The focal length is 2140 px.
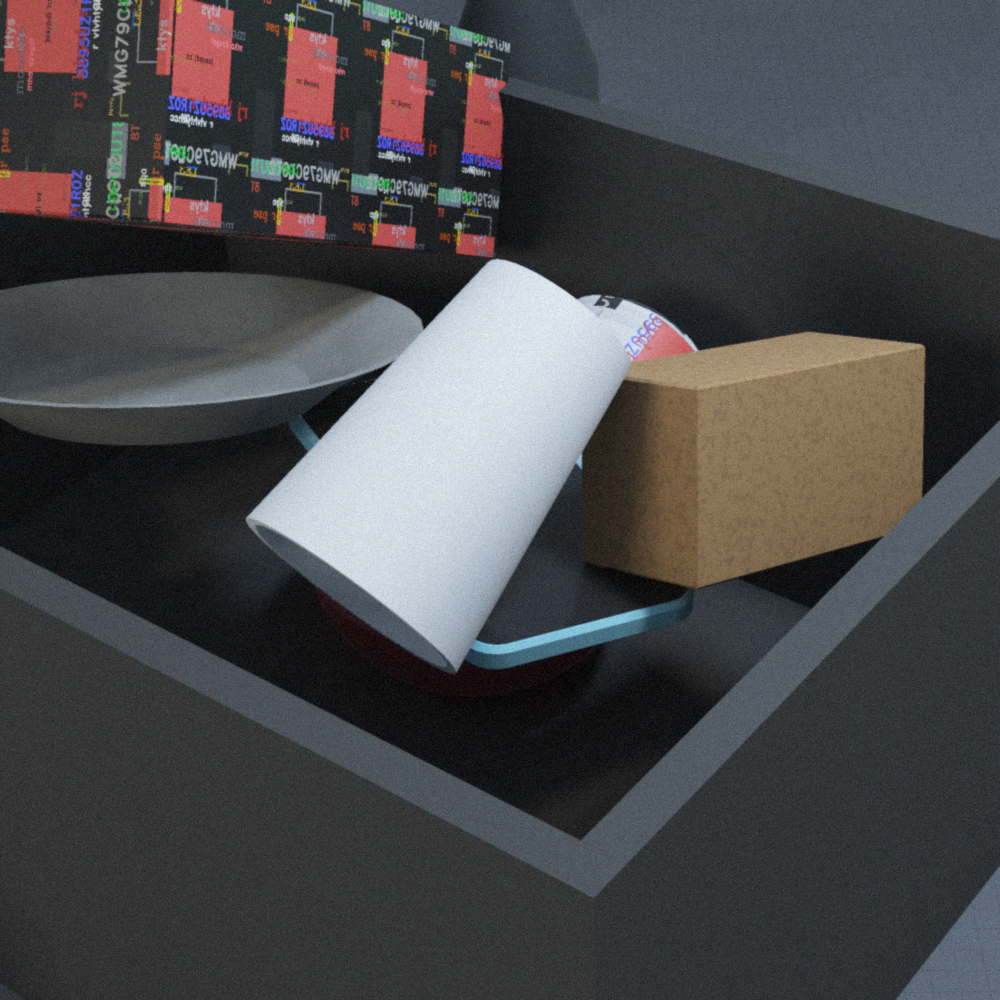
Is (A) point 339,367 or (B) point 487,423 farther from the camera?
(A) point 339,367

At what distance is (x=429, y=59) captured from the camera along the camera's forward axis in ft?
2.28

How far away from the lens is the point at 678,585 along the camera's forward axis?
60.1 centimetres

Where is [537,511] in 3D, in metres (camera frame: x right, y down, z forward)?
(0.010, 0.003, 0.556)

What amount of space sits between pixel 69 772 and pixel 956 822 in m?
0.25

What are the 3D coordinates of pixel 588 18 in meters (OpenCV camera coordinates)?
(0.050, -0.271, 1.205)

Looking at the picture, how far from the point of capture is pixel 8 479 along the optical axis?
0.81 metres

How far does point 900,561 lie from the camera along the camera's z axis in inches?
20.31

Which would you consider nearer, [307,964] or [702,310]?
[307,964]

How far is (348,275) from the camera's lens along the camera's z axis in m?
0.83

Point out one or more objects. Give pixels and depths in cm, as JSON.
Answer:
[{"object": "cup", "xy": [449, 463], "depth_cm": 53.8}, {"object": "box", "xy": [753, 457], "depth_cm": 58.4}]

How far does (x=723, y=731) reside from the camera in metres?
0.47

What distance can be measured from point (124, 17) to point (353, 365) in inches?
5.40

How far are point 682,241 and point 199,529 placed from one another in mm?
225

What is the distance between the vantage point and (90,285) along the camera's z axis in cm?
73.7

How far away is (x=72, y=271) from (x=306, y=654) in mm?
175

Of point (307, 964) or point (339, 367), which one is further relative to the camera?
point (339, 367)

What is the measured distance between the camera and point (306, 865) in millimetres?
495
